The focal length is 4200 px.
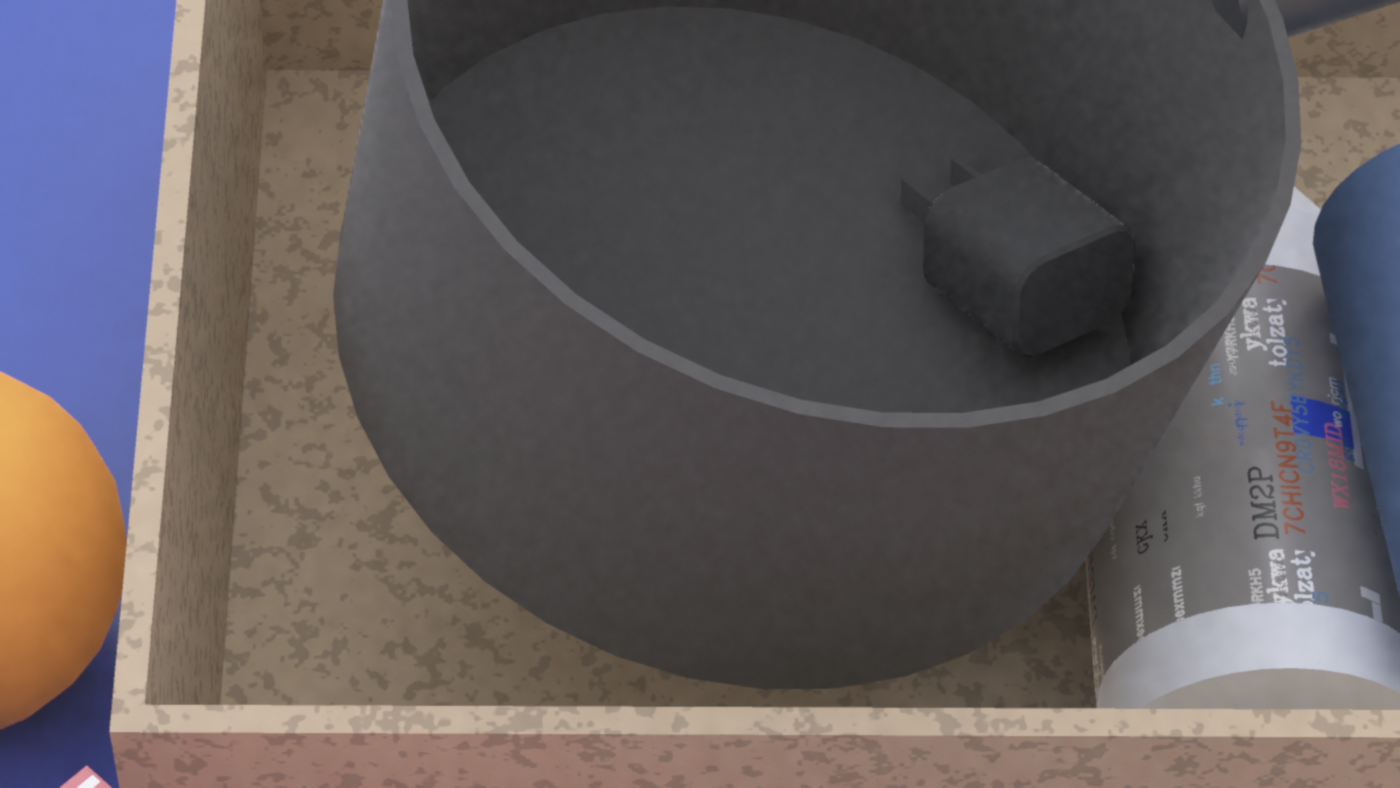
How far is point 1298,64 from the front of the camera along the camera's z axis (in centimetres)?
97.5

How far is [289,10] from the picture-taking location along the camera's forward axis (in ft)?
3.143

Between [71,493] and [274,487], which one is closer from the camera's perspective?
[71,493]

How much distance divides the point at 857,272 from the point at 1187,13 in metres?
0.087

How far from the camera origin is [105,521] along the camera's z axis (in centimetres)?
84.1

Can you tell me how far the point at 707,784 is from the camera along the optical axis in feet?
2.440

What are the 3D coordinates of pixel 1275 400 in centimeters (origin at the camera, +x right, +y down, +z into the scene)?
(11.5, 0.1, 84.0)

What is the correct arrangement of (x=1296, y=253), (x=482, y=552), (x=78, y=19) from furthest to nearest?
(x=78, y=19) → (x=1296, y=253) → (x=482, y=552)

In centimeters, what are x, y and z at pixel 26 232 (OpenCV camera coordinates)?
(-15.2, -3.6, 94.8)

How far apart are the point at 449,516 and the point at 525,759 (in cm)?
7.0

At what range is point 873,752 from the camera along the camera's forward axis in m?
0.735

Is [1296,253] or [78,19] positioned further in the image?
[78,19]

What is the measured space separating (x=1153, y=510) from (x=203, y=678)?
19.2 centimetres

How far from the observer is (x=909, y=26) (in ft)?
2.871

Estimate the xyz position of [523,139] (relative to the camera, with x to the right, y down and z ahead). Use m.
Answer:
(-0.036, -0.052, 0.851)

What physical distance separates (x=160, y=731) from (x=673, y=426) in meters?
0.104

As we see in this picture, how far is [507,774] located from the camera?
740 mm

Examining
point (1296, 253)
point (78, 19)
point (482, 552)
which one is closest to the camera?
point (482, 552)

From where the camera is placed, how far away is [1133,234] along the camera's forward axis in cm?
83.2

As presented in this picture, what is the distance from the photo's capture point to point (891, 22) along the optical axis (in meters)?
0.876

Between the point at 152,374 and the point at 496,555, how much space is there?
0.237ft

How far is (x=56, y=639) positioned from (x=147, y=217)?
14.9cm
